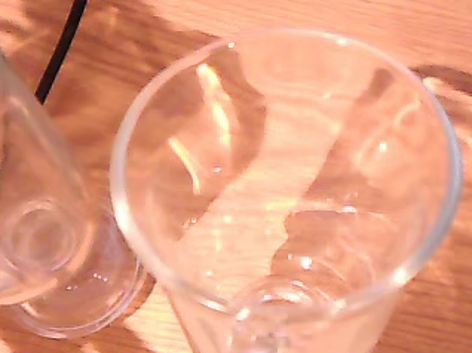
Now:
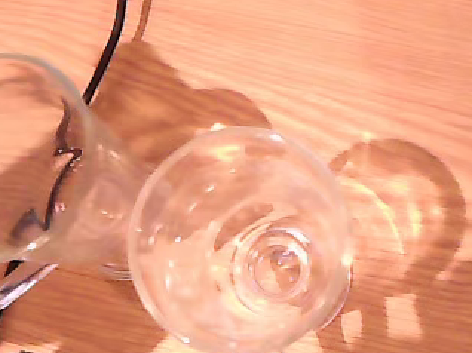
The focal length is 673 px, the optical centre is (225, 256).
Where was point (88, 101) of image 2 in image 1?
[46, 90]
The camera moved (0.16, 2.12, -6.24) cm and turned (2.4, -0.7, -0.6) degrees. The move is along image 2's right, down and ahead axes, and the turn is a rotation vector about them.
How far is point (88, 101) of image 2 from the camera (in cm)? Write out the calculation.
Match in image 1: (46, 90)
Lens distortion: small
With the camera's turn undone = (46, 90) rotated by (-2.4, 0.7, 0.6) degrees = (58, 118)
Parallax in x = 58 - 88 = -30 px
Pixels from centre = 58 - 225 = -167 px
Depth = (focal length · move right - pixels from centre · move ahead) / parallax = (673 · 0.16 - (-167) · (-6.24)) / (-30) = (107.68 - 1042.08) / (-30) = -934.4 / (-30) = 31.1 cm
